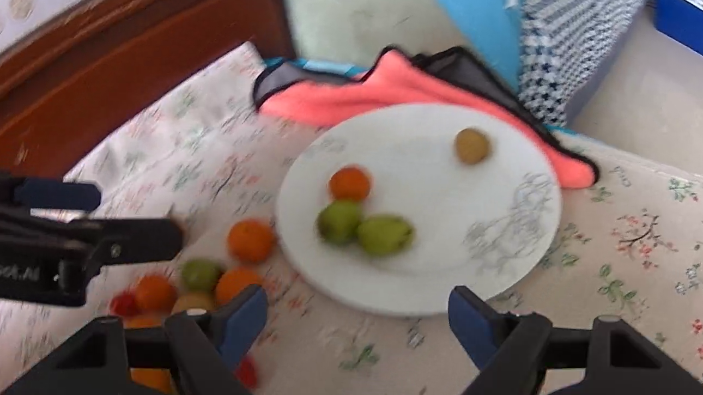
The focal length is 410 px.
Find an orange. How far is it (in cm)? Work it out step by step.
Pixel: (251, 237)
Edges: (226, 241), (274, 241)
Apparent size = 274 - 226 = 48 px
True size ~ 3.3 cm
Distance = focal length * true size / apparent size = 410 * 3.3 / 48 = 28.2 cm
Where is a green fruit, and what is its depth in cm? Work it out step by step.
Pixel: (384, 235)
Edges: (358, 240), (413, 229)
Apparent size = sqrt((413 - 358)**2 + (240 - 229)**2) = 56 px
True size ~ 3.5 cm
Distance = focal length * true size / apparent size = 410 * 3.5 / 56 = 25.6 cm
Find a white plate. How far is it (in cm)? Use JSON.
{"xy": [487, 220], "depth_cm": 27.0}
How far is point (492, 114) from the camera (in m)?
0.34
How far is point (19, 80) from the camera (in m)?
0.27
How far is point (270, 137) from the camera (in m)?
0.39
